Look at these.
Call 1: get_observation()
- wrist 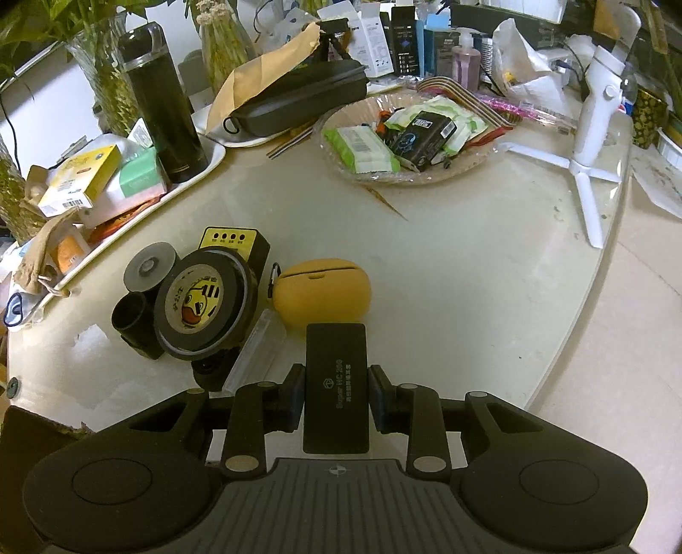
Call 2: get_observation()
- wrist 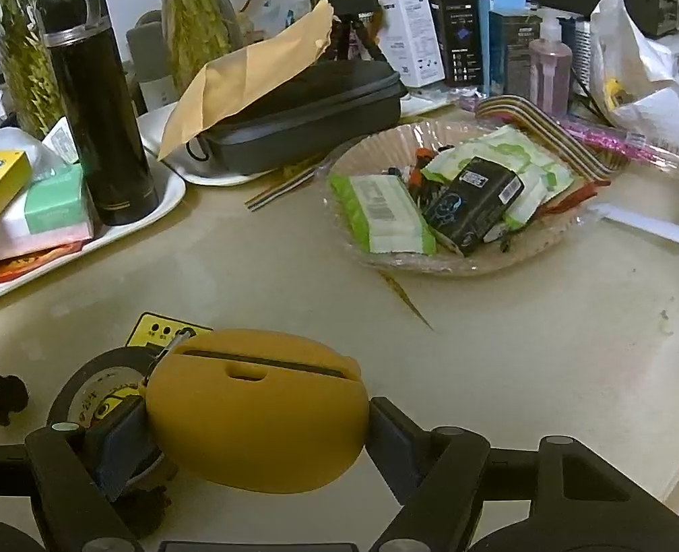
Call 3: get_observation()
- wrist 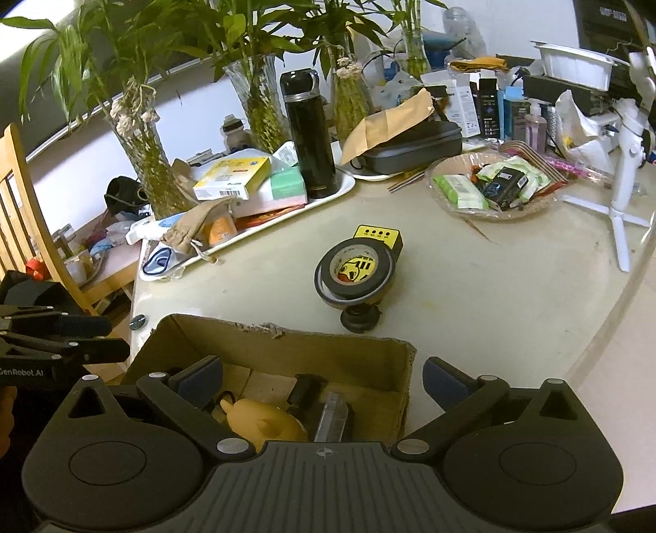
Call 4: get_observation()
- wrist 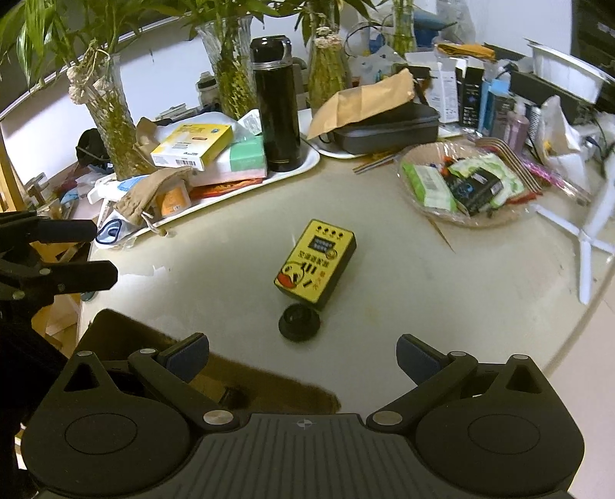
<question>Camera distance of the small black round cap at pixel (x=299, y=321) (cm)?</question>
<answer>27cm</answer>
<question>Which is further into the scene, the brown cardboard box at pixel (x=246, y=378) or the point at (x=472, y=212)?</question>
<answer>the point at (x=472, y=212)</answer>
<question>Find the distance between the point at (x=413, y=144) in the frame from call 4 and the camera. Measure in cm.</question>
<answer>47cm</answer>
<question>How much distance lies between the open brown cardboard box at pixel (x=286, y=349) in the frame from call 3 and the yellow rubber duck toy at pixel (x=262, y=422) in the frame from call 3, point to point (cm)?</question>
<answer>7cm</answer>
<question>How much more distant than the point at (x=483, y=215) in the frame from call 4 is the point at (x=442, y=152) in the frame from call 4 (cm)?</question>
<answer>12cm</answer>
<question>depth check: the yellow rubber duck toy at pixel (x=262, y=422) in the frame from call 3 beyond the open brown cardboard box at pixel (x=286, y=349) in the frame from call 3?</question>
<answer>no</answer>
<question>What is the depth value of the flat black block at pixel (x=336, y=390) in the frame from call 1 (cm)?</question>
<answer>14cm</answer>
